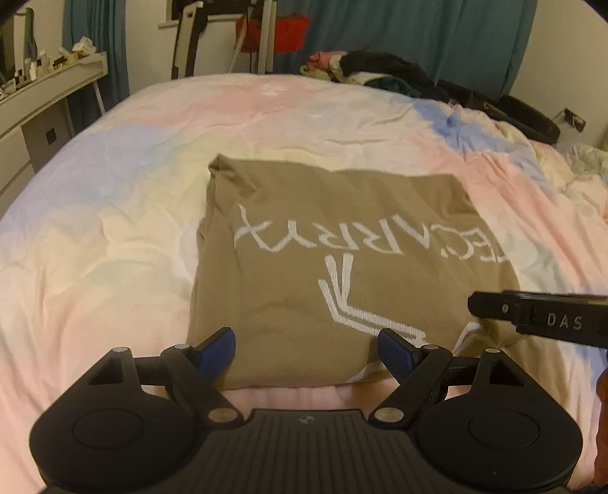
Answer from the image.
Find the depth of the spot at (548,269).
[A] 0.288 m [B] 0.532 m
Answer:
A
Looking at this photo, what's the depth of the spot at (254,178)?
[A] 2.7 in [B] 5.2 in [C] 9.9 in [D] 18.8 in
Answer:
C
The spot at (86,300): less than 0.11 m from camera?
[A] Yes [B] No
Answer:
B
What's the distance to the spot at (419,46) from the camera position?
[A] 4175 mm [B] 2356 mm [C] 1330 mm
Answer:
C
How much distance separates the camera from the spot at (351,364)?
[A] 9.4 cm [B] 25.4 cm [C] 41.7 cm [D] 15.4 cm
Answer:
D
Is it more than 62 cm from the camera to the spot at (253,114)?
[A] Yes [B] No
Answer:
B
